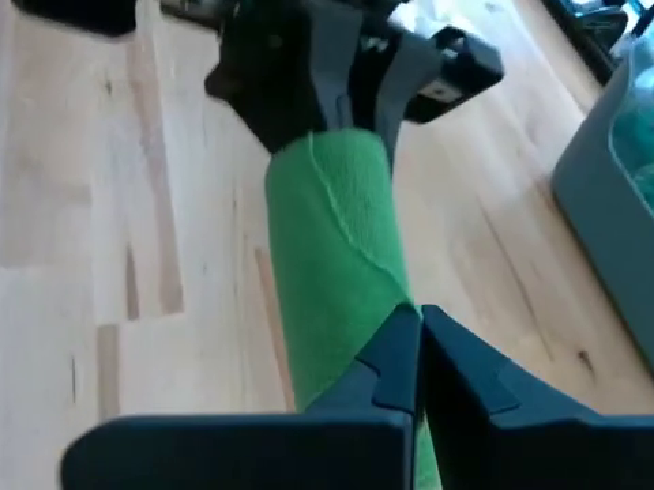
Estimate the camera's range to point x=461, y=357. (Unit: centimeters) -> About 7.4 cm
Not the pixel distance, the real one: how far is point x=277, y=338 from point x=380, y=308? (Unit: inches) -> About 5.8 in
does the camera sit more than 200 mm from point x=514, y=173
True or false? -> True
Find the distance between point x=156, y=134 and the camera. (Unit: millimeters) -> About 310 mm
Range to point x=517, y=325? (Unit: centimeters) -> About 28.4 cm
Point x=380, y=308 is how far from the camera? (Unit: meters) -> About 0.118 m
